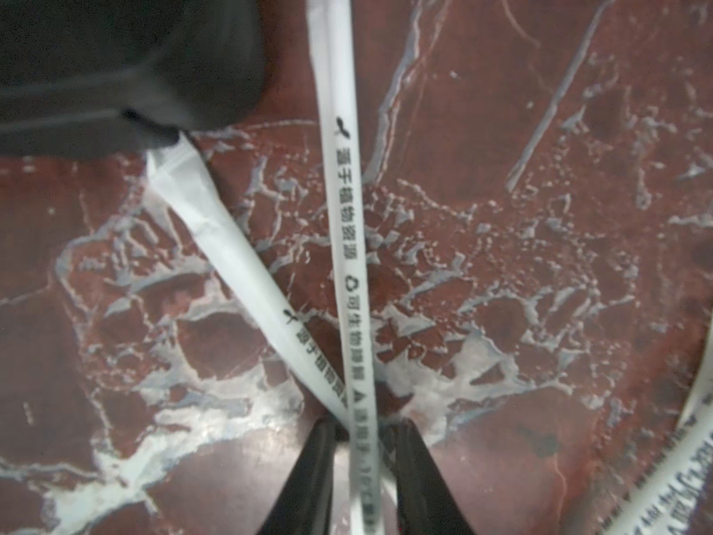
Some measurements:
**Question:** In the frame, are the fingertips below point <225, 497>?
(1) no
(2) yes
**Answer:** 1

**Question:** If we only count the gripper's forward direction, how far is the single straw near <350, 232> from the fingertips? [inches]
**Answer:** 0.7 inches

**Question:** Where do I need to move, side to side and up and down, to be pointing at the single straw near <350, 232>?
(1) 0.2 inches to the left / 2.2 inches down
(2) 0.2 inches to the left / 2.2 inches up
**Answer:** 2

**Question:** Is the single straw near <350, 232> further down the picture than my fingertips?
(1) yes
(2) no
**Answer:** 2

